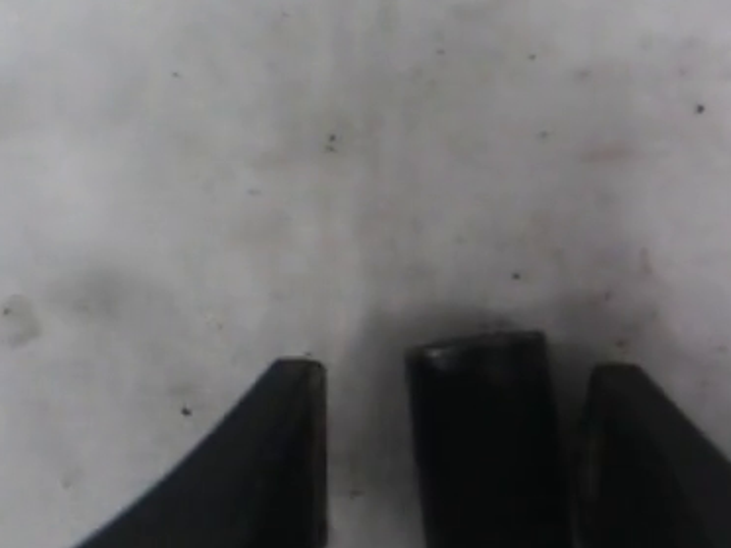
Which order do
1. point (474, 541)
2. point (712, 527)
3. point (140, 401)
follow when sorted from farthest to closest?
point (140, 401) → point (474, 541) → point (712, 527)

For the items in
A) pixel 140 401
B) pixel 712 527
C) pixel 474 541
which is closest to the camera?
pixel 712 527

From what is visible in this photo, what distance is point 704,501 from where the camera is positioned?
86 millimetres

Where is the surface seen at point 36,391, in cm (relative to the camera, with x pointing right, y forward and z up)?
(-4.4, 13.7, -1.5)

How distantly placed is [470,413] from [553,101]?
4.1 cm

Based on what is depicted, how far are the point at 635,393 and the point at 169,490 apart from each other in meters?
0.050

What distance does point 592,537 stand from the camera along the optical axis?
0.114 m

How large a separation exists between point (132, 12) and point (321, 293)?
47mm

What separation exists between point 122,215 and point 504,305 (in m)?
0.053

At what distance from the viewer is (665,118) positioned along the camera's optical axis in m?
0.119

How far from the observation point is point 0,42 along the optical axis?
5.47 inches

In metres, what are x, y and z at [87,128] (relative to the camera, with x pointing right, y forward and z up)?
(-0.038, 0.136, 0.020)

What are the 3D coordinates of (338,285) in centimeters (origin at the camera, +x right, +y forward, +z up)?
(-0.3, 12.8, -0.1)

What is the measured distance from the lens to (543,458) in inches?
4.40

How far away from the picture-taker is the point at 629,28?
120 millimetres

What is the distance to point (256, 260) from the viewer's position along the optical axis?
0.130m

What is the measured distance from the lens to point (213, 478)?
0.295 feet

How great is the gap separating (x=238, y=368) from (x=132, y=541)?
0.051 m

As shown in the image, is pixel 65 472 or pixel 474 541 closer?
pixel 474 541

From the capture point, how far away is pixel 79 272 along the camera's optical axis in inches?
5.34

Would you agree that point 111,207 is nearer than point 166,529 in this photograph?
No
